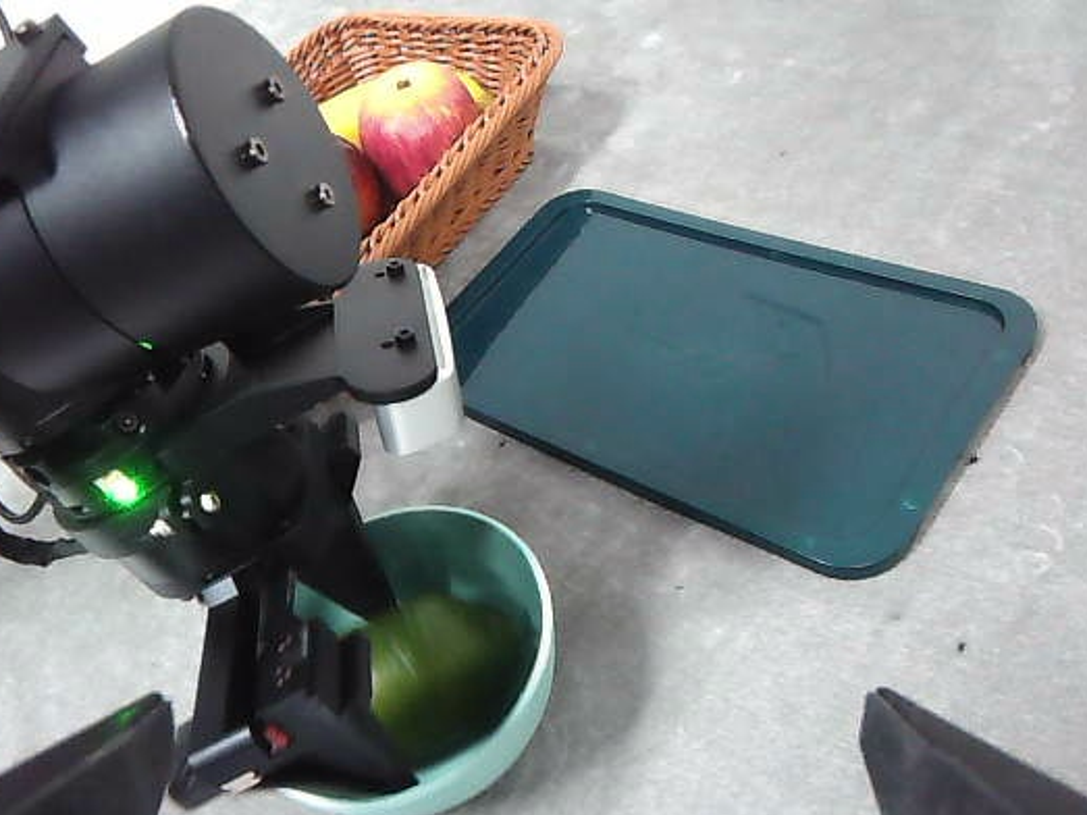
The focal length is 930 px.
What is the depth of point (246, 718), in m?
0.259
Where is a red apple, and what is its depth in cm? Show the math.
Pixel: (420, 104)
Opposite edges: (371, 154), (454, 71)
Apparent size = √((454 − 371)² + (154 − 71)²) = 117 px
True size ≈ 6.6 cm
Depth = focal length × true size / apparent size = 930 × 6.6 / 117 = 52.5 cm
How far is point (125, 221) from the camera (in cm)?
19.4
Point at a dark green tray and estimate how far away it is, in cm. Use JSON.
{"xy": [794, 393], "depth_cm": 41.9}
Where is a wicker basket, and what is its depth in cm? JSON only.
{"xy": [512, 53], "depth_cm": 56.4}
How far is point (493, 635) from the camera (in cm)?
34.1
